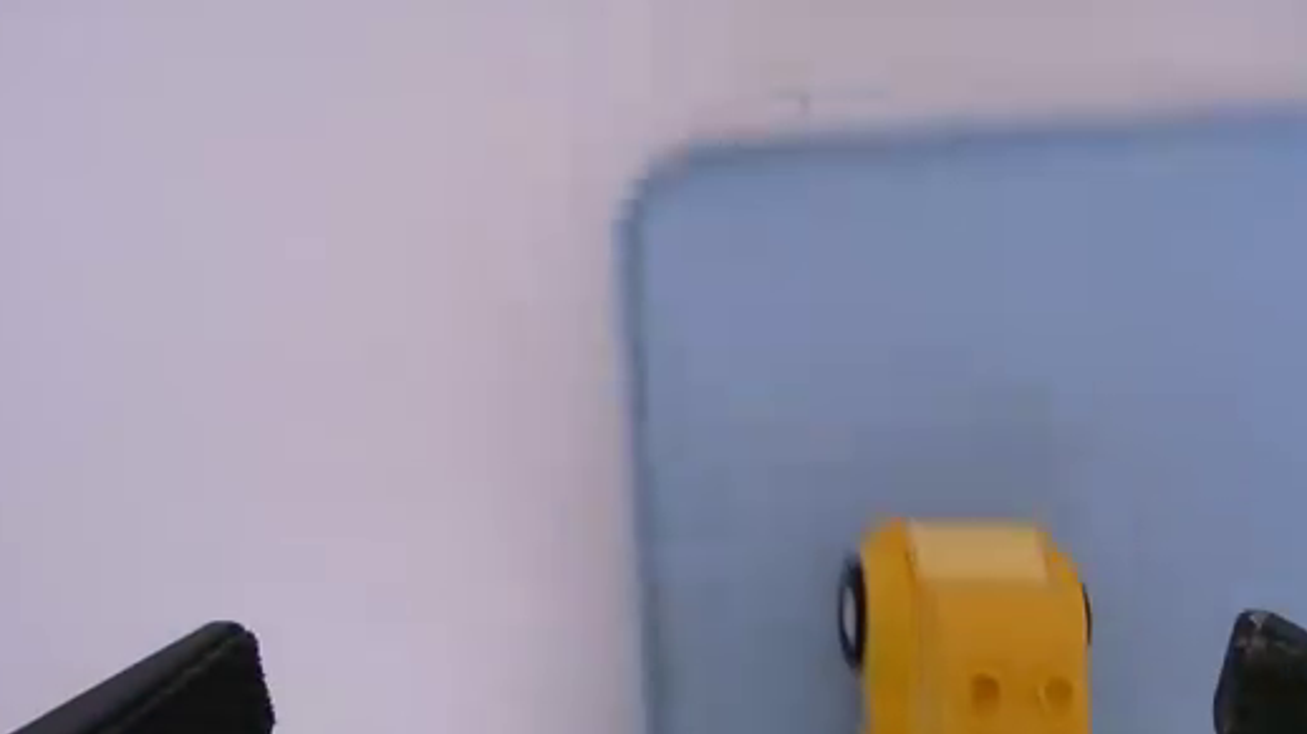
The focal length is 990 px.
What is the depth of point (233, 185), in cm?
29.3
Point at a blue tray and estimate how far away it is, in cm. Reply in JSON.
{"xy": [780, 379], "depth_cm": 28.0}
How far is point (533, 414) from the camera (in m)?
0.28
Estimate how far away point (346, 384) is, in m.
0.28
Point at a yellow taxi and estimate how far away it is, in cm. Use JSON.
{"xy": [962, 717], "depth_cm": 19.4}
